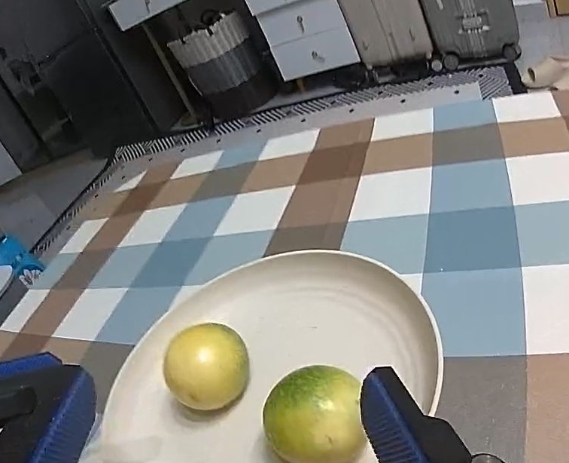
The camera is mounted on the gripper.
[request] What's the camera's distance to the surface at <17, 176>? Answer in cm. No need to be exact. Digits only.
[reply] 291
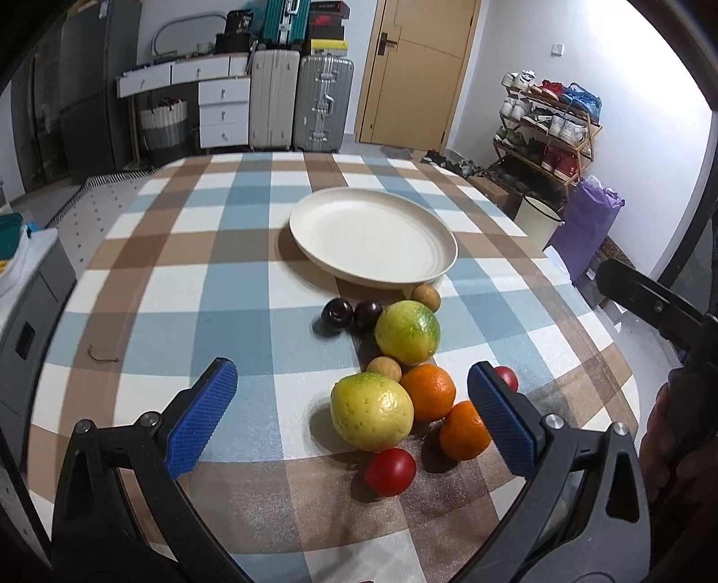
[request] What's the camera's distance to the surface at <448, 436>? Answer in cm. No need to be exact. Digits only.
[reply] 14
